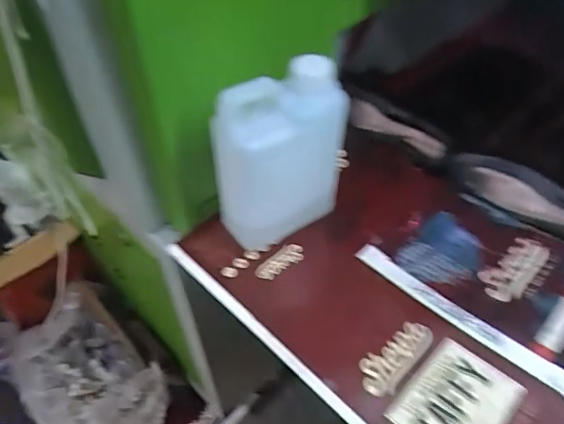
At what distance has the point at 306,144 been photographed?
0.436m

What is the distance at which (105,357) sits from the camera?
109.5 cm

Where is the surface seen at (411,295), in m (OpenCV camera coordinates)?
(0.141, 0.090, 0.476)

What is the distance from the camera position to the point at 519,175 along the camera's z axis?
0.548 meters

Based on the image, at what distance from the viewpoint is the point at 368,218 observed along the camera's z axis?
1.758 feet

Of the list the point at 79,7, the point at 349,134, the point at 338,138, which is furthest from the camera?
the point at 349,134

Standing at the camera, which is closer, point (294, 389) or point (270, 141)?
point (270, 141)

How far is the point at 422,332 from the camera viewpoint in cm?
43.3

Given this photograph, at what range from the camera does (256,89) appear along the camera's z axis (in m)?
0.390

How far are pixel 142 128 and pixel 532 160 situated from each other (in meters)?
0.776

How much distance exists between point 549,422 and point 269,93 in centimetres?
37.3

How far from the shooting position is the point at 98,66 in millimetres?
429

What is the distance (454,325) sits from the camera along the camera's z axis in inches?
17.66

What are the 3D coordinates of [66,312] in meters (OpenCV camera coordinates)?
(-0.525, 0.245, 1.066)

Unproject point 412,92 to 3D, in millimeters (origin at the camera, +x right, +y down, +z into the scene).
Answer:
(282, -259, 945)

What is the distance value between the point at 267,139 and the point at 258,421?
0.924m

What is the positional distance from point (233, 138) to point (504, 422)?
341 mm

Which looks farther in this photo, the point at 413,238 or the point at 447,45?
the point at 447,45

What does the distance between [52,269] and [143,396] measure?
0.425m

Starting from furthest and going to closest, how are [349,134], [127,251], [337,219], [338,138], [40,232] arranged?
1. [40,232]
2. [127,251]
3. [349,134]
4. [337,219]
5. [338,138]

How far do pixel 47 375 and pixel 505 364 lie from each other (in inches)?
38.58

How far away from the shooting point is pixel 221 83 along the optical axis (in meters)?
0.451

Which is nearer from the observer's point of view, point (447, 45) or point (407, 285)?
point (407, 285)
